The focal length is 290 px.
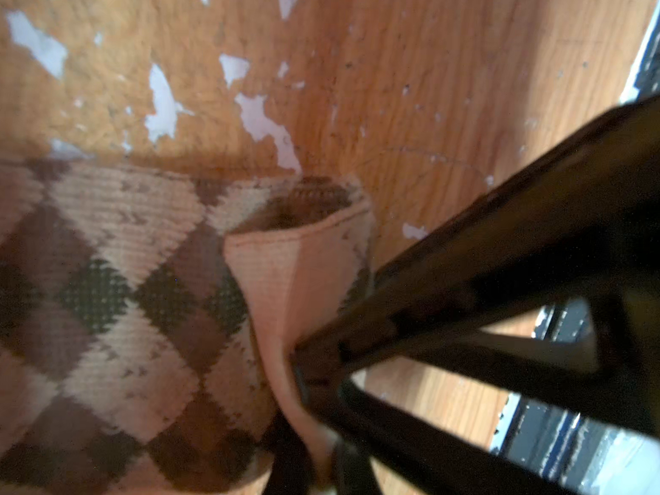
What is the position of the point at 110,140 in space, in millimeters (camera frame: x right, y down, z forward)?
(-48, -22, 60)

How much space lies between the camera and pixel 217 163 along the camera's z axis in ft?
0.226

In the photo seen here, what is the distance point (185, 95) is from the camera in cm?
6.3

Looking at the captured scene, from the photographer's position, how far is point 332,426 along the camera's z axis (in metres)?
0.075

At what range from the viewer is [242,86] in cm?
6.6

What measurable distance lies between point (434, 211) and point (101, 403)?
0.110 m

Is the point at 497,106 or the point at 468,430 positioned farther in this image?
the point at 468,430

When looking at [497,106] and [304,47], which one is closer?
[304,47]

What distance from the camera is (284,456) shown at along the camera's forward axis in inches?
2.65

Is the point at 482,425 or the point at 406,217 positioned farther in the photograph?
the point at 482,425

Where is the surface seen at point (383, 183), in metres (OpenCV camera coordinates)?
(0.016, -0.019, 0.088)

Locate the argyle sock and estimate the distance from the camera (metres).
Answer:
[102, 282], 0.064 metres

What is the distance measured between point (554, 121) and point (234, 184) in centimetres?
11.7

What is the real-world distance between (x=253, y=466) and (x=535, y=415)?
0.540ft

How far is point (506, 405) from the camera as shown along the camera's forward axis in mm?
158

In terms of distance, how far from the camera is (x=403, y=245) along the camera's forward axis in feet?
0.321

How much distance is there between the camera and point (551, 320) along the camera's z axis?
0.498ft

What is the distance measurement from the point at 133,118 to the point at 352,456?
3.49 inches
